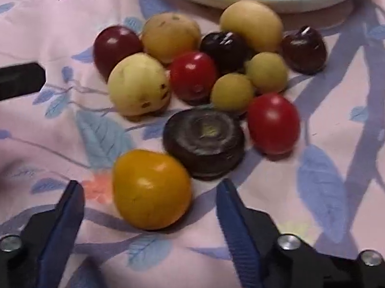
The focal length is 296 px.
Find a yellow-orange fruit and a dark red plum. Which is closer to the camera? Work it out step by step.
Yellow-orange fruit: pixel (151, 188), depth ≈ 12.6 cm
Dark red plum: pixel (118, 46), depth ≈ 20.0 cm
Compare the depths: 12.6 < 20.0
Closer to the camera: yellow-orange fruit
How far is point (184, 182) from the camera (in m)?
0.13
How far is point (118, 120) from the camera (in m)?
0.19
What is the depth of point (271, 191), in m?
0.14
